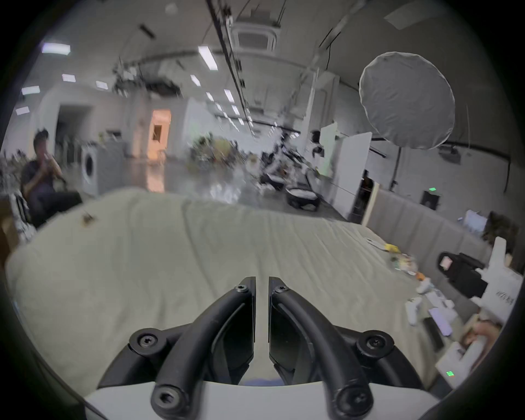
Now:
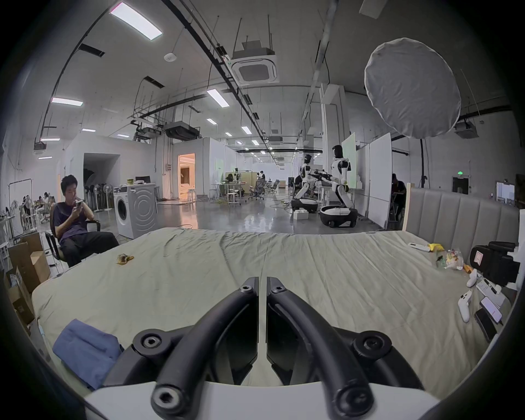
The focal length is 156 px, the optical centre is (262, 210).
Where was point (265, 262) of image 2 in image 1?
[225, 235]
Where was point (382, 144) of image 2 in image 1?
[361, 141]
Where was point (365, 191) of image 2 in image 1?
[334, 180]
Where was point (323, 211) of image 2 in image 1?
[289, 191]
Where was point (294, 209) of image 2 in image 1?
[261, 184]
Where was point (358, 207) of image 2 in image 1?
[324, 194]
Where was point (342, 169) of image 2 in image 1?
[316, 154]
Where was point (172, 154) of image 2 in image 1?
[148, 109]
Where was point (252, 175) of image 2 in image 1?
[225, 143]
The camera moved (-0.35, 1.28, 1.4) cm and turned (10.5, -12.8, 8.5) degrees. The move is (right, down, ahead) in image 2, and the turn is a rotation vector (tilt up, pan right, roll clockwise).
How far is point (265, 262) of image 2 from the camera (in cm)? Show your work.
Match in image 1: (225, 235)
Lens distortion: small
Without the rotation = (225, 235) rotated by (-10.5, 12.8, -8.5) degrees = (266, 267)
Parallax in y = 267 − 262 = 5 px, too small to triangulate
Depth ≈ 63.6 cm
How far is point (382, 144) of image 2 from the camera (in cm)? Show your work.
Match in image 1: (361, 141)
Lens distortion: too large to triangulate
Depth ≈ 221.2 cm
